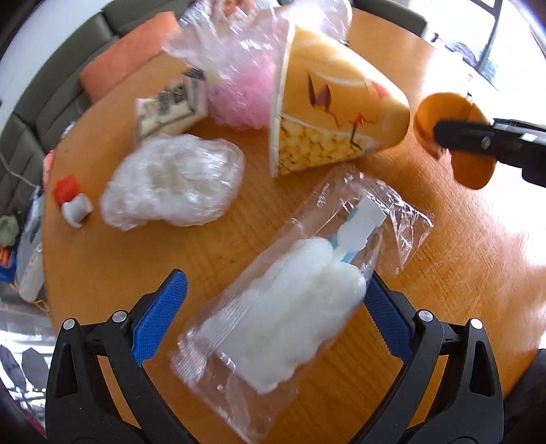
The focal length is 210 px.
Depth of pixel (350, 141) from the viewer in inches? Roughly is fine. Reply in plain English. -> Approximately 5 inches.
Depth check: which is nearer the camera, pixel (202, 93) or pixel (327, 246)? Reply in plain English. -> Looks like pixel (327, 246).
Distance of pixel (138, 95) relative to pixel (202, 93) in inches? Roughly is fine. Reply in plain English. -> Approximately 7 inches.
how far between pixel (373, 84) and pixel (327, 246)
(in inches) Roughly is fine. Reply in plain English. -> It's about 4 inches.
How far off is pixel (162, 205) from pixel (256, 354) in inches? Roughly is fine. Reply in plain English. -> Estimated: 4 inches.
